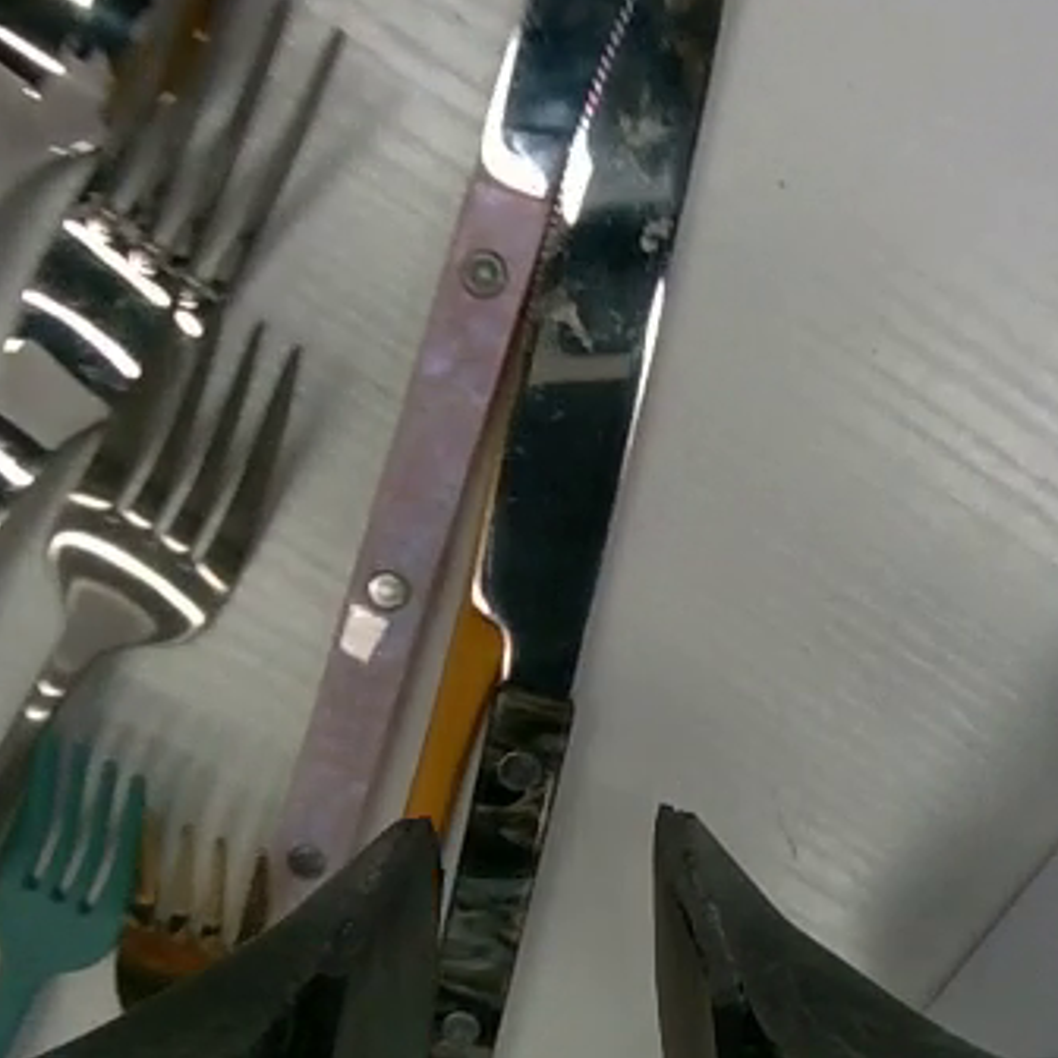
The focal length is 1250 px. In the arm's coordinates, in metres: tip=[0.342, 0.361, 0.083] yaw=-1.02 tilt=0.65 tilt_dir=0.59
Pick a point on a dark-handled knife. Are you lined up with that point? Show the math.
Dark-handled knife: at (508, 773)
Where the gripper would land, going straight down: (562, 743)
Error right in the picture ≈ -0.008 m
Error up in the picture ≈ -0.004 m
Picture right, in the arm's axes = (cos(yaw), sin(yaw)) = (cos(-1.02), sin(-1.02)) = (0.523, -0.852)
Picture up, in the arm's axes = (-sin(yaw), cos(yaw)) = (0.852, 0.523)
Move = error right · picture right + error up · picture up = -0.008 · (0.523, -0.852) + (-0.004) · (0.852, 0.523) = (-0.008, 0.005) m
Target = tip + move = (0.342, 0.361) + (-0.008, 0.005) = (0.334, 0.366) m
Length of the move = √((-0.008)² + 0.005²) = 0.009 m
Lined up (within 0.02 m)? 0.009 < 0.02, so yes
